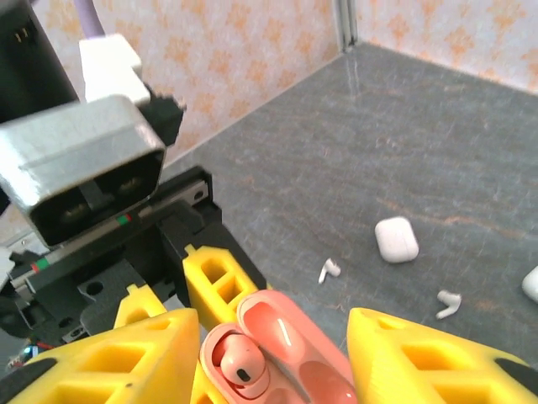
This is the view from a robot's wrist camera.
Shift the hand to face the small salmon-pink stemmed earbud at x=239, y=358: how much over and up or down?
The lateral and vertical move bringing the gripper in line with the small salmon-pink stemmed earbud at x=239, y=358 is 1.2 cm to the left and 2.9 cm down.

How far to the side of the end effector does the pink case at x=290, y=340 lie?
To be in line with the pink case at x=290, y=340, the fingertips should slide 0.6 cm to the right.

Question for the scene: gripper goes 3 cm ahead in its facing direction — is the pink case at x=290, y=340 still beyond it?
no

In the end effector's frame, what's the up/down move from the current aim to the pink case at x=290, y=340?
In the end effector frame, the vertical misalignment between the approach axis and the pink case at x=290, y=340 is 2.6 cm down.

